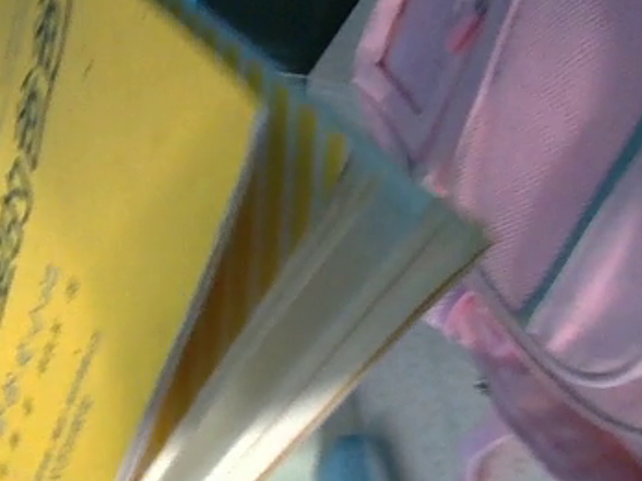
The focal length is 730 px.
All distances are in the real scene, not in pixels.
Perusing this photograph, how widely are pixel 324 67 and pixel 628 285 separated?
59.6 centimetres

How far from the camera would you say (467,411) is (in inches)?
17.01

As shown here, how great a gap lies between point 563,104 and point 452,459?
0.249 m

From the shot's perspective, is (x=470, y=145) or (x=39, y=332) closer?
(x=39, y=332)

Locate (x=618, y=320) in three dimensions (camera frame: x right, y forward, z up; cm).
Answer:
(9.0, 22.6, -2.5)

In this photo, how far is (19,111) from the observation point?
0.141 m

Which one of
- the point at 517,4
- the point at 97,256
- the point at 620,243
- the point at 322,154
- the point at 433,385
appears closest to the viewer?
the point at 322,154

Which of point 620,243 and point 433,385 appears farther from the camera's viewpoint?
point 433,385

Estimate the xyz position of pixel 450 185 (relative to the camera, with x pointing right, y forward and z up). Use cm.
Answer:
(6.0, 34.8, 2.5)

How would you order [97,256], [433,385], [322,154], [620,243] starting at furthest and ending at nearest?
[433,385] → [620,243] → [97,256] → [322,154]

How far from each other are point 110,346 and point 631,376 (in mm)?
169

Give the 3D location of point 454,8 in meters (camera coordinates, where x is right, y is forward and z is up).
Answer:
(0.067, 0.385, 0.117)

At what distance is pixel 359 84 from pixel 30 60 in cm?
34.4

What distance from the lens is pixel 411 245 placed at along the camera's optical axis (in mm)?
87

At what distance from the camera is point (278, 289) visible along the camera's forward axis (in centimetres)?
9.0

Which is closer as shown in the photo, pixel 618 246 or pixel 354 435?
pixel 618 246

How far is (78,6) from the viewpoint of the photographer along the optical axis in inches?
4.88

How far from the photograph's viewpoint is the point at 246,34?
2.611ft

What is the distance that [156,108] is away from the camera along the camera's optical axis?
0.101 m

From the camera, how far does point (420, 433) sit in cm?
47.9

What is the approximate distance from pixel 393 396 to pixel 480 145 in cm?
25.9

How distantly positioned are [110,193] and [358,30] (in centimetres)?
62.2

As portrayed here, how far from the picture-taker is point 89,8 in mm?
121
